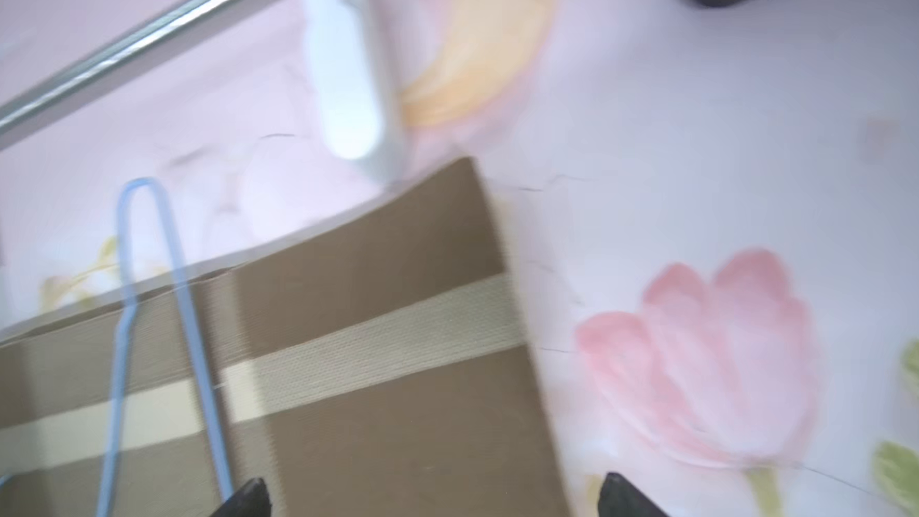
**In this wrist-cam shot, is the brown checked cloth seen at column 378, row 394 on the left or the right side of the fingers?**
left

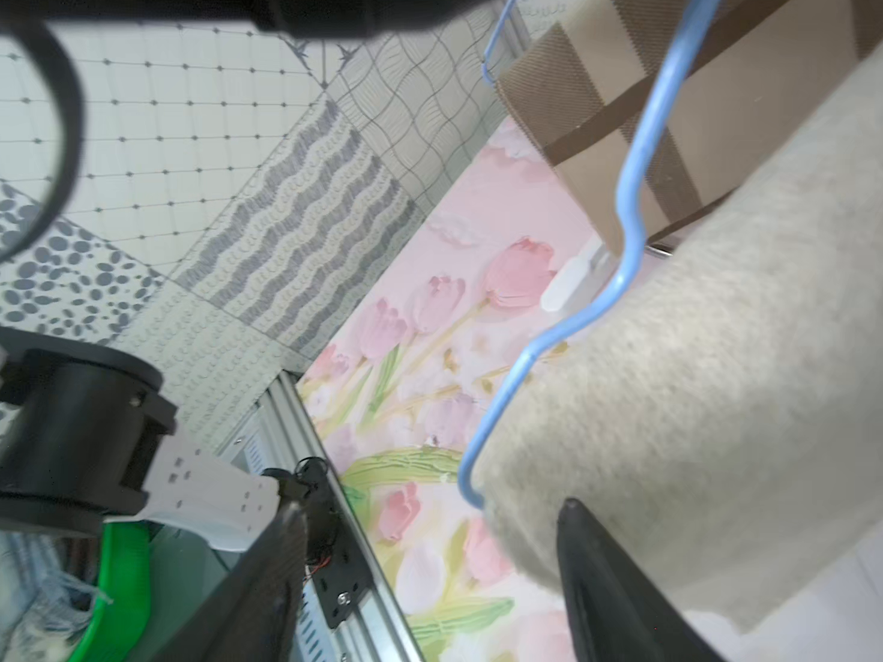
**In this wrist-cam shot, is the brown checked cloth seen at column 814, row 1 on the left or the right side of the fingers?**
right

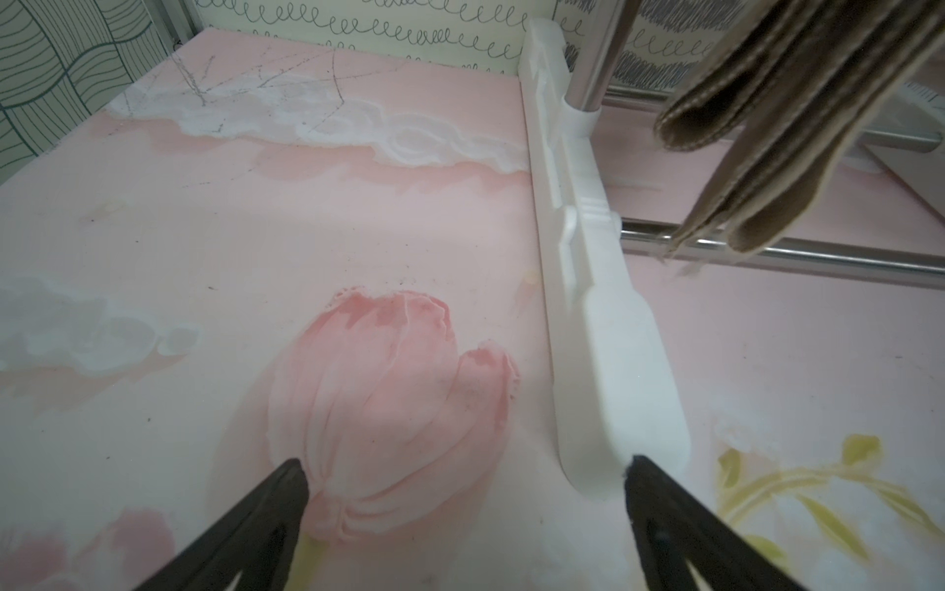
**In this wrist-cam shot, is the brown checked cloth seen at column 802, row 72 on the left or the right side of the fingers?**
right

